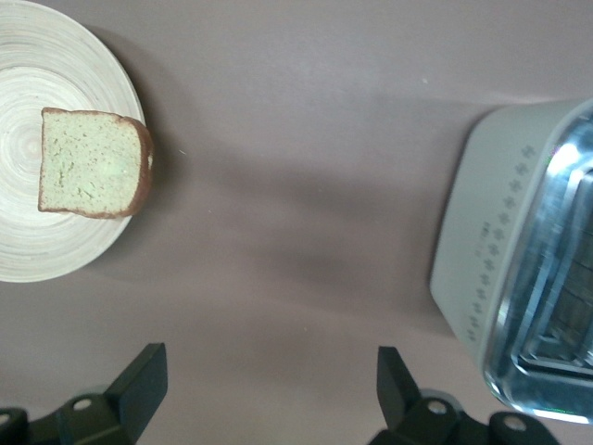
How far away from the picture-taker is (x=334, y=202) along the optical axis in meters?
0.438

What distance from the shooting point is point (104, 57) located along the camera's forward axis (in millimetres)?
382

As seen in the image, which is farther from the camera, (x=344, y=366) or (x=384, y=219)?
(x=344, y=366)

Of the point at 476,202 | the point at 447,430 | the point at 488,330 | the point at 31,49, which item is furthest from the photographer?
the point at 31,49

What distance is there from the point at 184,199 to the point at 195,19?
20.7 cm

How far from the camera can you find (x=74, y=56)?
390mm

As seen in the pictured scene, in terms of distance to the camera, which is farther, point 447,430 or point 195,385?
point 195,385

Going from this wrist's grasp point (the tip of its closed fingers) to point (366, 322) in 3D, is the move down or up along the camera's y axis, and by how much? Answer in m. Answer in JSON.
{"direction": "down", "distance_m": 0.071}

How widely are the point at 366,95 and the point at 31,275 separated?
475 millimetres

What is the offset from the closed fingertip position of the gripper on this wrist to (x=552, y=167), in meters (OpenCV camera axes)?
(0.181, -0.098, 0.075)

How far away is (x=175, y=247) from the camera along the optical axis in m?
0.470

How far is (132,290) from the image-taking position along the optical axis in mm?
492

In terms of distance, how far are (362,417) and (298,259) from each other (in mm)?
261

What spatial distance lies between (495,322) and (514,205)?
91 mm

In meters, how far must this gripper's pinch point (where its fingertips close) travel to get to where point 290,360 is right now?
0.362

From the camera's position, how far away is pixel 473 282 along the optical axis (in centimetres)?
31.7

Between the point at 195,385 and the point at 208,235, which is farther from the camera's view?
the point at 195,385

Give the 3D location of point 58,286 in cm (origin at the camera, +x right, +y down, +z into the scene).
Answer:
(-33.7, 8.7, 49.9)

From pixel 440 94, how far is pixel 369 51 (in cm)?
9.2

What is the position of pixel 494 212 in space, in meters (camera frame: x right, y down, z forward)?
(0.165, -0.009, 0.300)

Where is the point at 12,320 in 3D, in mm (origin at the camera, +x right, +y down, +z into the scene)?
(-418, 141, 519)

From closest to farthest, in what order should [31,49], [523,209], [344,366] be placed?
[523,209] < [31,49] < [344,366]

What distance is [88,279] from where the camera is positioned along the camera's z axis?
49.2cm

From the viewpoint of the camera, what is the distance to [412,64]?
39.1 cm

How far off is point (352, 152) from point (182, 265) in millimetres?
264

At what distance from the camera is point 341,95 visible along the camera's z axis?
0.406 meters

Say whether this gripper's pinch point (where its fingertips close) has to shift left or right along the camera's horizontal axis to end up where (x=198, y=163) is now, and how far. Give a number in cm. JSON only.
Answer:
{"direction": "left", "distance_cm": 11.2}
